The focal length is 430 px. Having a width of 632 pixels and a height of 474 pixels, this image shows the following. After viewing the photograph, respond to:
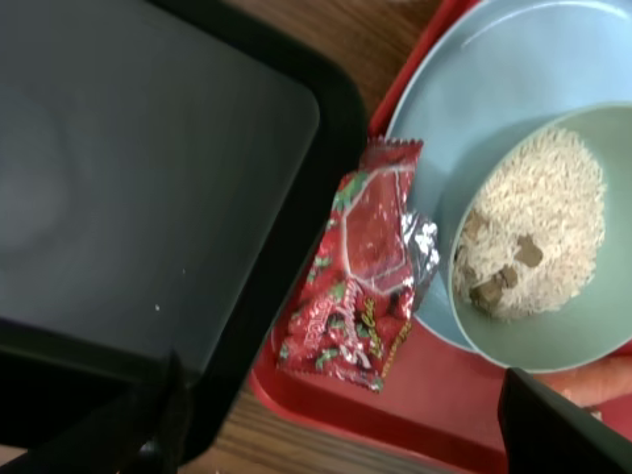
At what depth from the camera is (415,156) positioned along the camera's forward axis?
0.151m

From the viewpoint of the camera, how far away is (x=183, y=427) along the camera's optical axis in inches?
3.80

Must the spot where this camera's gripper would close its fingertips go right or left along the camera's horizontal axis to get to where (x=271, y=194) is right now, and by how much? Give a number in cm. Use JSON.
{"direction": "left", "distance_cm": 2.5}

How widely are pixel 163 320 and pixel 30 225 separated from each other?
0.068 metres

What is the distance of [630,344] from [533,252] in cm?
13.4

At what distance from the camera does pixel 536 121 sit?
0.187m

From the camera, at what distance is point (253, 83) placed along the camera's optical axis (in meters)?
0.174

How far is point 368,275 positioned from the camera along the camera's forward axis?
0.183 m

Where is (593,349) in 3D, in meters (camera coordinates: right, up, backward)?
(0.134, -0.055, -0.197)

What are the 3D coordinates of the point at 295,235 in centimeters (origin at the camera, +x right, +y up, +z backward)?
(-0.8, 0.1, -18.3)

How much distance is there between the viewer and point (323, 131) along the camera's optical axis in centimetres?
18.2

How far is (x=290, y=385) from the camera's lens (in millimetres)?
227

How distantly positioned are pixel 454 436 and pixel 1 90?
0.292 metres

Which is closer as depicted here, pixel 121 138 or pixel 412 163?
pixel 412 163

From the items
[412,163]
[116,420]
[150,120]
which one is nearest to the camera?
[116,420]

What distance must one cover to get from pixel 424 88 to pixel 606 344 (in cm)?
14.9

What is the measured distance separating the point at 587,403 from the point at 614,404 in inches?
3.02

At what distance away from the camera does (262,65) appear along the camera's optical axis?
172 millimetres

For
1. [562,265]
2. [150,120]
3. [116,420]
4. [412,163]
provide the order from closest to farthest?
[116,420], [412,163], [150,120], [562,265]

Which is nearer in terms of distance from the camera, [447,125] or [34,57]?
[34,57]

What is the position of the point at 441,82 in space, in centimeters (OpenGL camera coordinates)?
(5.5, 6.7, -18.1)

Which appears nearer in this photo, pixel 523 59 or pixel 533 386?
pixel 533 386

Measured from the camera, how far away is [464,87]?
0.605ft

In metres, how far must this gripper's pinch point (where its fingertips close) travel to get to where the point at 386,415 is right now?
0.174

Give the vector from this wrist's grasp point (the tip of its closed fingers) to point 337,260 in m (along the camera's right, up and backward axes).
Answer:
(0.004, 0.024, -0.083)

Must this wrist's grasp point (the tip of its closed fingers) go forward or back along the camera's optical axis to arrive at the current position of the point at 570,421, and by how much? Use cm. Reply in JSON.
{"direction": "back", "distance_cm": 3.0}
